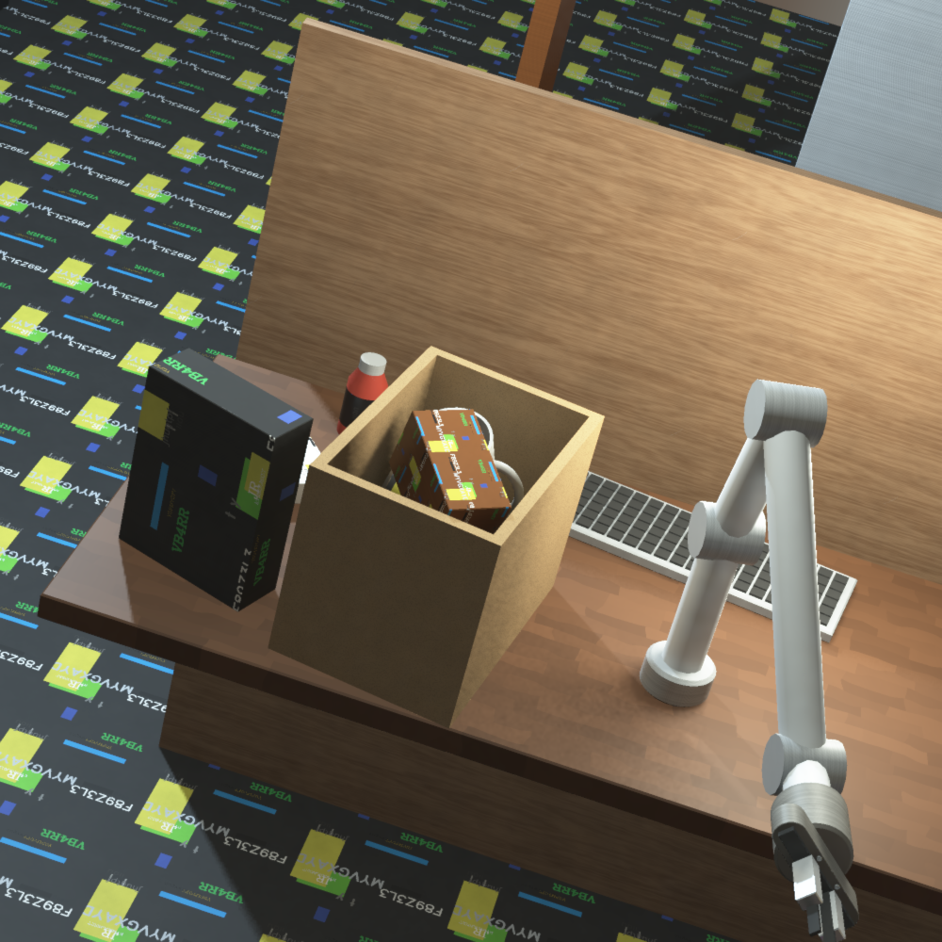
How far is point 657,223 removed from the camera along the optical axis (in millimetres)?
2654

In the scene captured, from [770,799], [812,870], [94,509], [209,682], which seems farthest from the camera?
[94,509]

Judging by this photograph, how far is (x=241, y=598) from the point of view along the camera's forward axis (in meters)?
2.27

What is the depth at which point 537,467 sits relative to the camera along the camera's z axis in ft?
7.78

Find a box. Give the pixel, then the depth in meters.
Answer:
(214, 478), 2.229 meters

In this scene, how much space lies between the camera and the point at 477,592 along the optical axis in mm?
2114

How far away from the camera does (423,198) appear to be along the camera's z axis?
270.5cm

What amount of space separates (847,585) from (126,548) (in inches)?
32.17

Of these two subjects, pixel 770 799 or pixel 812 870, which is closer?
pixel 812 870

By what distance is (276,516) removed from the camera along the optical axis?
2.25m

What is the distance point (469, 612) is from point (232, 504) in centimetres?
27.5

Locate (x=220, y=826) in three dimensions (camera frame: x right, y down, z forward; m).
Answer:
(-0.344, 0.488, 3.095)

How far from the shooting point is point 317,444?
2579mm

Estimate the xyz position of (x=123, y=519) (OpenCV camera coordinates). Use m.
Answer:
(-0.358, 0.050, 2.321)

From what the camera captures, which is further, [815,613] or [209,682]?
[209,682]

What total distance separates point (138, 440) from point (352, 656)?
31.3 centimetres

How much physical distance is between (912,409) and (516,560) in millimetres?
723

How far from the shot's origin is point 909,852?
2.20m
